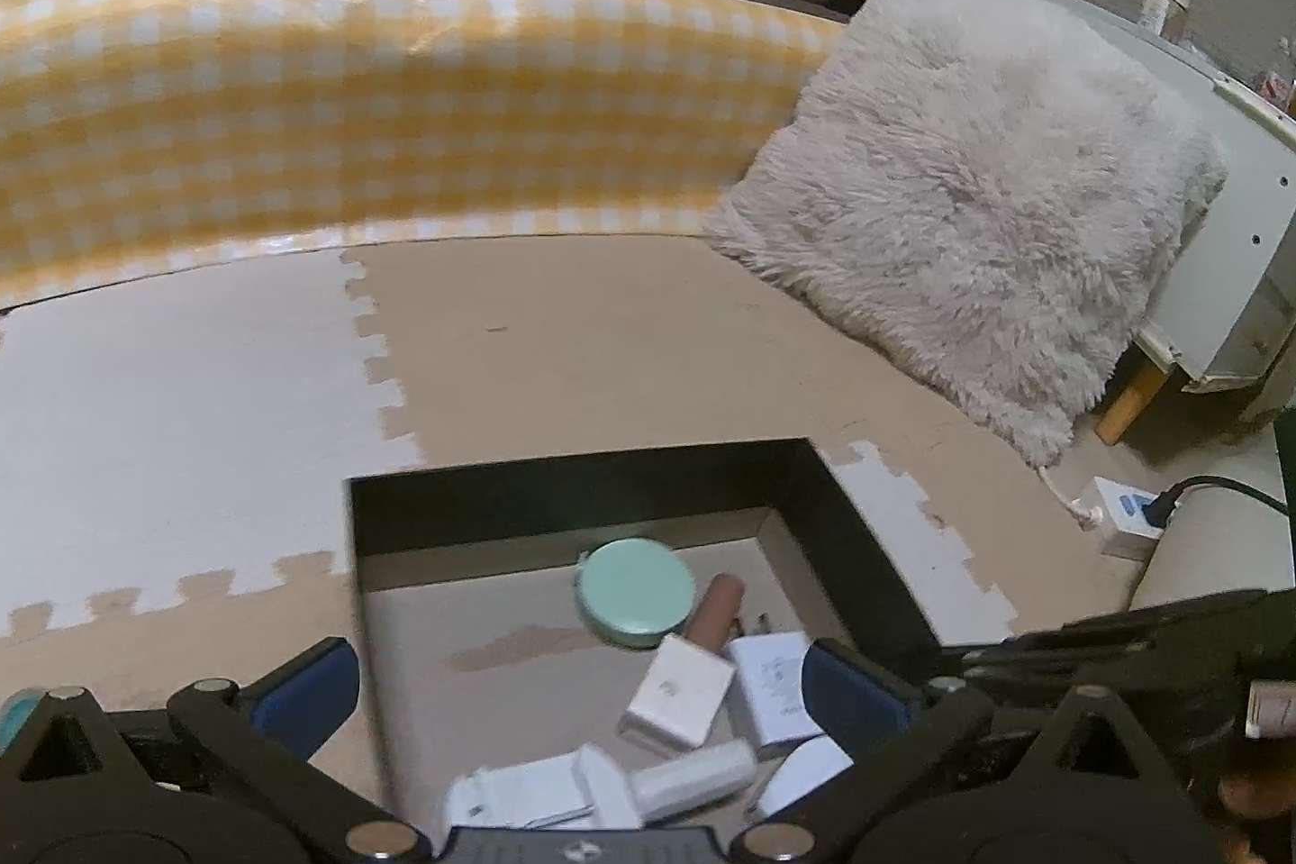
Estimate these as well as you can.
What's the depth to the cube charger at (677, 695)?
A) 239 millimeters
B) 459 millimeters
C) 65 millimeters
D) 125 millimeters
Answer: A
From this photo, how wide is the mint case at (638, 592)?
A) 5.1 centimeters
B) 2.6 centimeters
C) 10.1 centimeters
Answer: A
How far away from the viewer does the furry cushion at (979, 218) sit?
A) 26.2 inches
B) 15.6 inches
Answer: B
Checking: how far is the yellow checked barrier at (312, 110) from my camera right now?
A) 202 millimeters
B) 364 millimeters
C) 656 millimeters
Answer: B
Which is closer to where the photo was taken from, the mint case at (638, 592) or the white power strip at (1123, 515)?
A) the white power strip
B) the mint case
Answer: B
